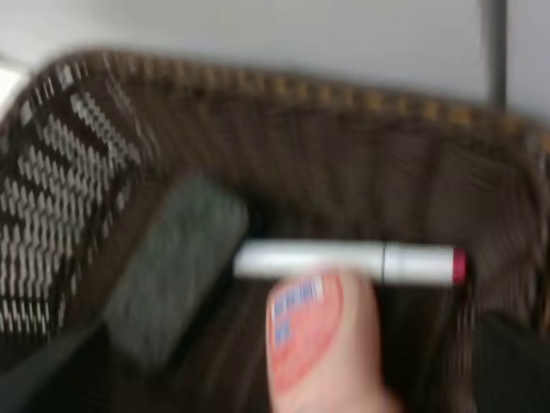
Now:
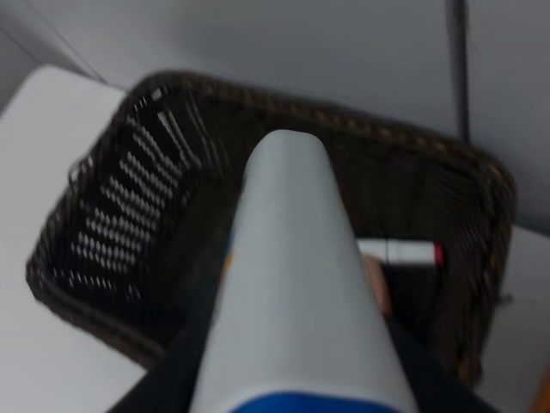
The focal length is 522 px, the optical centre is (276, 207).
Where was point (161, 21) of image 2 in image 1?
out of view
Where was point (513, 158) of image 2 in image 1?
out of view
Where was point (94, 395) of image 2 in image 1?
out of view
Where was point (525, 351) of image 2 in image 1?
out of view
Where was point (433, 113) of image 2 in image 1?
[445, 69]
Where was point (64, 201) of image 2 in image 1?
out of view
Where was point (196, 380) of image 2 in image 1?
on the gripper
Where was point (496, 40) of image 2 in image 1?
out of view
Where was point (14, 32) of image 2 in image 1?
out of view
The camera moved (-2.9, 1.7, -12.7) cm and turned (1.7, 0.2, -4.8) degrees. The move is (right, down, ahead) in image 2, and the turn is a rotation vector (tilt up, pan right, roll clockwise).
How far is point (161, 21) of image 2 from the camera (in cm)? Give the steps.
Match in image 1: out of view, so can't triangulate
Depth by eye ≈ 47.7 cm
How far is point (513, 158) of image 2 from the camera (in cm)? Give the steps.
Match in image 1: out of view, so can't triangulate
Depth by eye ≈ 38.8 cm
